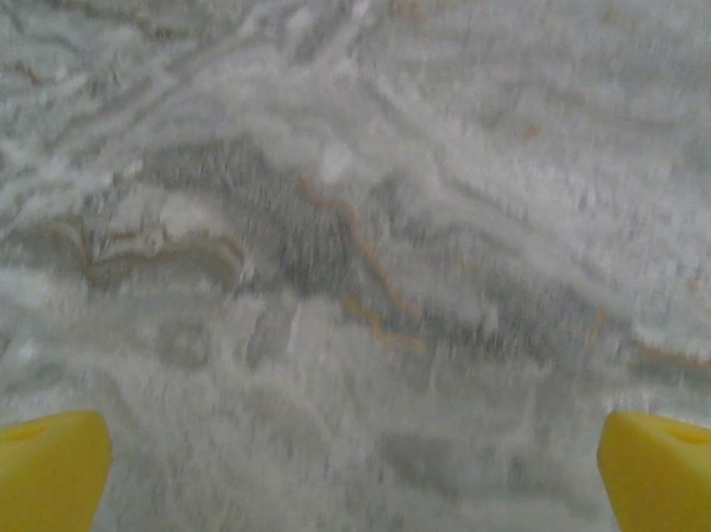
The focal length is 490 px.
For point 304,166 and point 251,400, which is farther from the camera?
point 304,166

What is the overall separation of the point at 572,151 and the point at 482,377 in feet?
0.27

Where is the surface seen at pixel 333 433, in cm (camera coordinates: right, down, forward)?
(-0.6, 4.6, 13.4)

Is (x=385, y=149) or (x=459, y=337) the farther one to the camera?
(x=385, y=149)

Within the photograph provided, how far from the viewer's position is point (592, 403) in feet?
0.43

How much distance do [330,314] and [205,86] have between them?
0.10 m

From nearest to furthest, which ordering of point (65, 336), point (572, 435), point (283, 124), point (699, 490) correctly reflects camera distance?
point (699, 490)
point (572, 435)
point (65, 336)
point (283, 124)

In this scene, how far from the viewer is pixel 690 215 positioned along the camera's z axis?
0.15 m

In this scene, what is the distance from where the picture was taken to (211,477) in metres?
0.13

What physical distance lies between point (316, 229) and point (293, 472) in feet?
0.24

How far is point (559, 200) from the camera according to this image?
0.16 meters

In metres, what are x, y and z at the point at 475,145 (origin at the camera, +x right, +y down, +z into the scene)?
(0.041, -0.041, 0.167)

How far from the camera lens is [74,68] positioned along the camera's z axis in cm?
19.7

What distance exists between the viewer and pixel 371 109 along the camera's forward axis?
0.18 metres

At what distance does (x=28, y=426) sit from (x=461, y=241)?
0.12 metres

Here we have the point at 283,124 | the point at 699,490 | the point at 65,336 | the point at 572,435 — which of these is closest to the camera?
the point at 699,490

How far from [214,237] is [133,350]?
0.140 ft

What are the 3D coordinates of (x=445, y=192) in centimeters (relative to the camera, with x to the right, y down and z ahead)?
(2.9, -2.4, 16.0)

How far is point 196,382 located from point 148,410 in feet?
0.05

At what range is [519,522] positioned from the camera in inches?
4.83

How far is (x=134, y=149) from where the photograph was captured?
0.18 m

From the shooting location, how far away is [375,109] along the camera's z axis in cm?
17.6

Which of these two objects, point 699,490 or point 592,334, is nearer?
point 699,490
